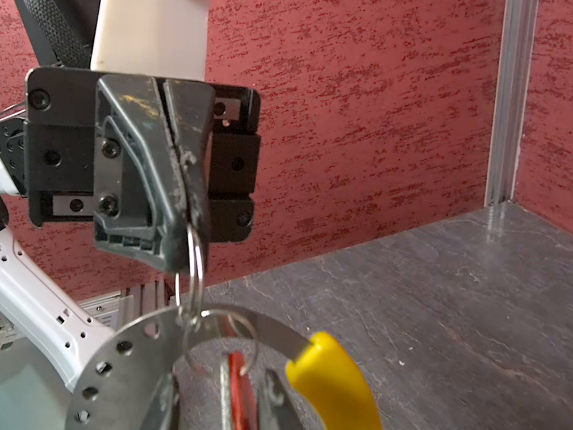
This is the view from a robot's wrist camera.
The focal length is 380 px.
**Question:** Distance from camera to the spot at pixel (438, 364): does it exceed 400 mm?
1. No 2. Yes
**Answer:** 2

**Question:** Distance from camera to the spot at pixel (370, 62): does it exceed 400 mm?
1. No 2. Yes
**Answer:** 2

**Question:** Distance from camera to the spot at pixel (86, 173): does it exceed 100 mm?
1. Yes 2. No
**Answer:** 1

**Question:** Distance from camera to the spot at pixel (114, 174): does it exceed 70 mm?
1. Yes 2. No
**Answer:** 1

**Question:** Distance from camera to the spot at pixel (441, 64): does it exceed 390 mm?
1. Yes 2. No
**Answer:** 1

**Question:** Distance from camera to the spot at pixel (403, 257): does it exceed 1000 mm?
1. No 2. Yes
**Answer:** 1

